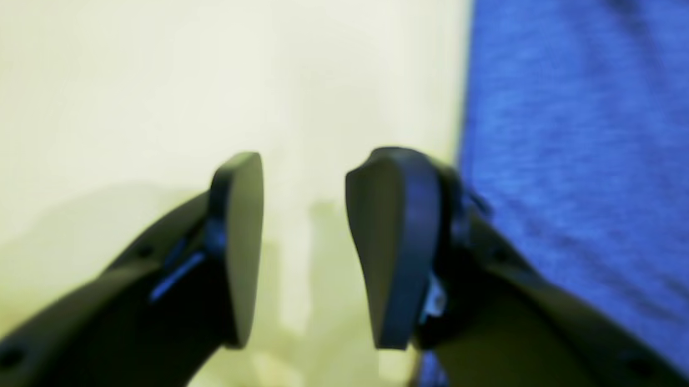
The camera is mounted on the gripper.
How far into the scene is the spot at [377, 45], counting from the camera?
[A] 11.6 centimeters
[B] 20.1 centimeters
B
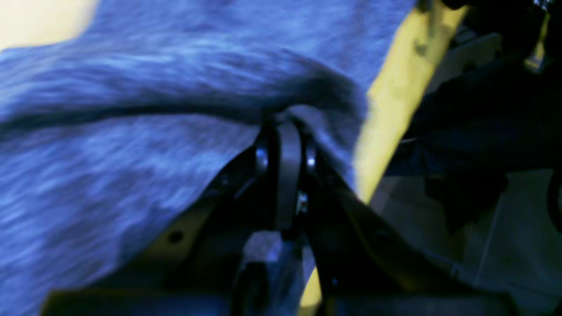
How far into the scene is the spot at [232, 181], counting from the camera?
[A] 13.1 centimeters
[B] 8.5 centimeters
B
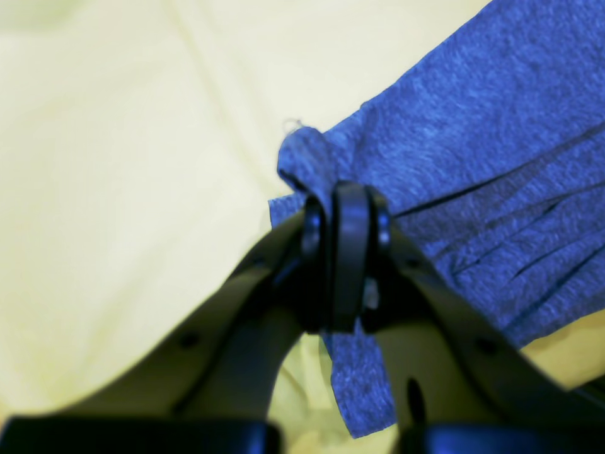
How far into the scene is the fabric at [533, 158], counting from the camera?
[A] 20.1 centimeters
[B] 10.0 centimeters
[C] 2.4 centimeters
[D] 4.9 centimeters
A
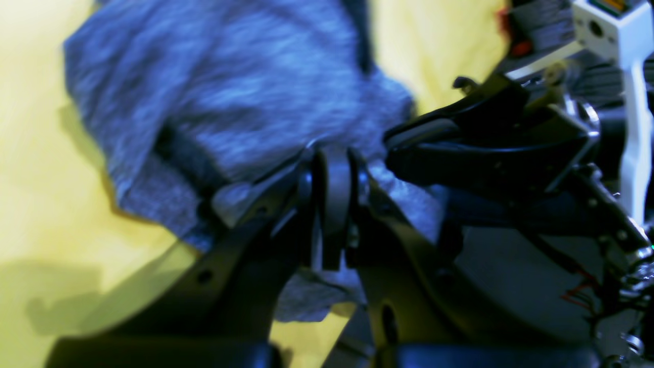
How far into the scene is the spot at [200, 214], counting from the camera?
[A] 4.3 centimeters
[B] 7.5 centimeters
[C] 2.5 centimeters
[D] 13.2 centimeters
D
